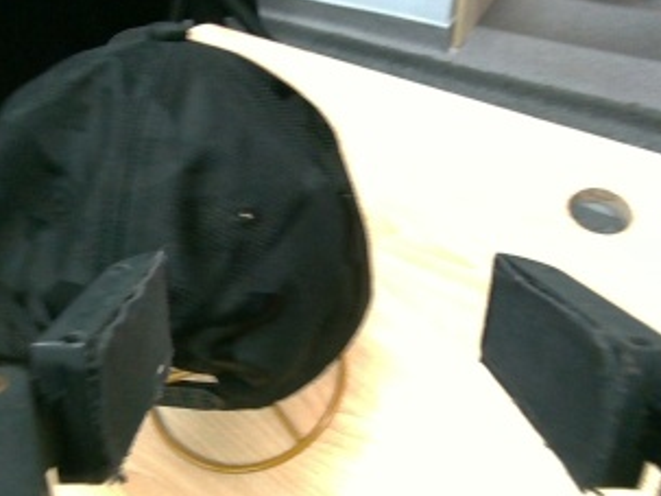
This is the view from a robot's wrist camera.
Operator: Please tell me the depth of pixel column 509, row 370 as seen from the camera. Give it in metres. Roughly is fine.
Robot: About 0.09 metres.
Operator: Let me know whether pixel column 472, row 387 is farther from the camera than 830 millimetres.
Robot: no
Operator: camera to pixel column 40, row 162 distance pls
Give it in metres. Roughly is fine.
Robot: Roughly 0.15 metres from the viewpoint.
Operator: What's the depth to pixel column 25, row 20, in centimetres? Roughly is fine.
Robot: Somewhere near 120 centimetres.
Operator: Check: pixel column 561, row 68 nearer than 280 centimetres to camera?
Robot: yes
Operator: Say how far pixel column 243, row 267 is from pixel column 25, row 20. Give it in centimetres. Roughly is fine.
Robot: Just about 145 centimetres.
